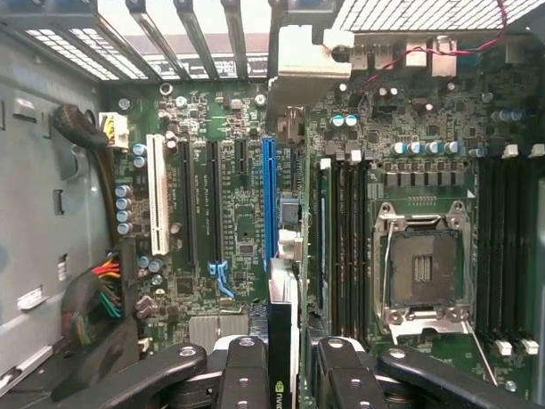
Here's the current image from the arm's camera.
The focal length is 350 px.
Can you tell me whether the gpu seen at (283,324) or the motherboard seen at (237,231) is closer to the camera?
Answer: In the depth comparison of the gpu seen at (283,324) and the motherboard seen at (237,231), the closer one is the gpu.
What's the camera depth reading for point (98,233) in centimetres?
Answer: The camera is separated from point (98,233) by 24.7 centimetres.
Could you estimate how far the CPU socket seen at (426,266) is from the camera in centimetres?
Answer: The CPU socket seen at (426,266) sits 27.2 centimetres from the camera.
For this photo, is point (447,167) or point (397,384) closer to the camera?
Answer: Measured from the camera, the closer of point (447,167) and point (397,384) is point (397,384).
Out of point (260,401) and point (363,236), which one is the farther away?
Answer: Between point (260,401) and point (363,236), the more distant from the lens is point (363,236).
Please report the distance between the lens and point (376,42). [centimetres]
Answer: From the lens, point (376,42) is about 23.8 centimetres away.
What's the length of the vector from the motherboard seen at (237,231) to point (376,42) in centimetres?
Answer: The estimated distance from point (376,42) to the motherboard seen at (237,231) is 16.5 centimetres.
